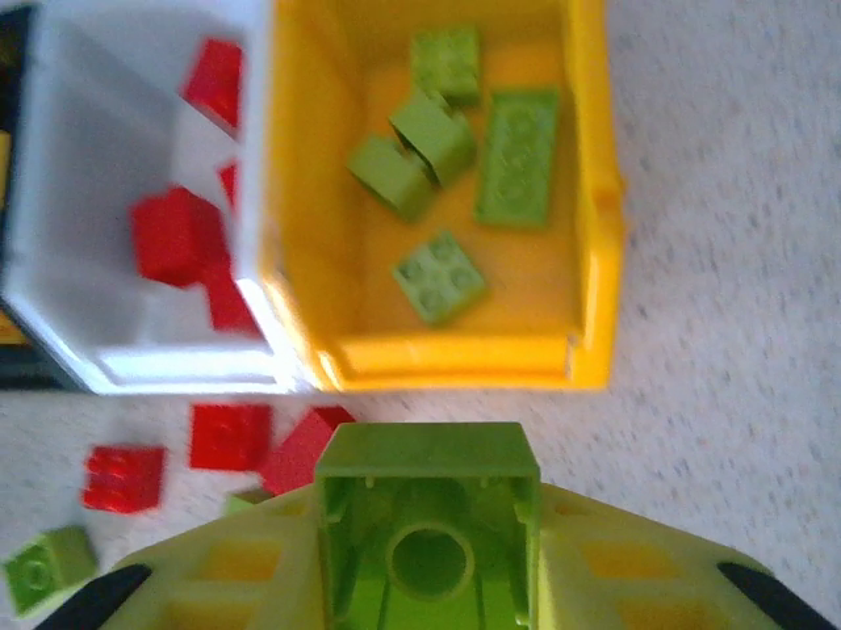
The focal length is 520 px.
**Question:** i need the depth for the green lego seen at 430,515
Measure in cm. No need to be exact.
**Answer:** 8

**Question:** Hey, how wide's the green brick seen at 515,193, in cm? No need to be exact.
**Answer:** 3

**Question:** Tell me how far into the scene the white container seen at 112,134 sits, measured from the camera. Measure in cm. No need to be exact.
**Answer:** 26

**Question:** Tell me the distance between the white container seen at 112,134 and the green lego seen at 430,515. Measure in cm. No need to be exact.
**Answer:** 27

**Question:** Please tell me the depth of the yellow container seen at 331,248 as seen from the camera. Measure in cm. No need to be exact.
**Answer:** 22

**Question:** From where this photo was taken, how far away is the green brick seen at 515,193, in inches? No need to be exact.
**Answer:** 9

